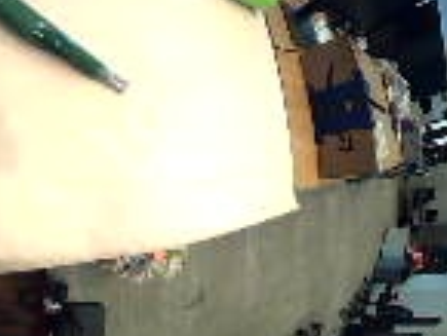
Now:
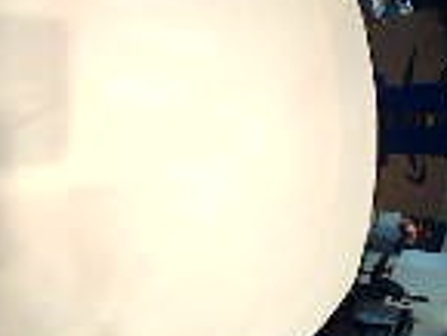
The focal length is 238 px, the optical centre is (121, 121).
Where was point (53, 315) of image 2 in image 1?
[108, 171]
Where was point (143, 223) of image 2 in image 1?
[149, 130]
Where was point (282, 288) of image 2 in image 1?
[230, 196]
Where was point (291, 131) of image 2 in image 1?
[227, 104]
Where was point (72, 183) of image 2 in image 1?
[121, 107]
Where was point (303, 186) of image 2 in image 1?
[237, 136]
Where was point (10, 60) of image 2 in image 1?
[97, 54]
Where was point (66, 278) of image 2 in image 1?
[116, 150]
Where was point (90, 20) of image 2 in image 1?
[128, 42]
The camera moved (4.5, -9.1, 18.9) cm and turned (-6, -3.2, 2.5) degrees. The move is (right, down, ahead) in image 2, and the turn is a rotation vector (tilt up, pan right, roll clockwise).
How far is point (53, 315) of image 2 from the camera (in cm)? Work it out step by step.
Same point in image 1: (108, 171)
Lens distortion: too large to triangulate
Estimated depth ≈ 12.0 cm
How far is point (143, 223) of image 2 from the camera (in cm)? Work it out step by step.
Same point in image 1: (149, 130)
Lens distortion: too large to triangulate
Estimated depth ≈ 14.7 cm
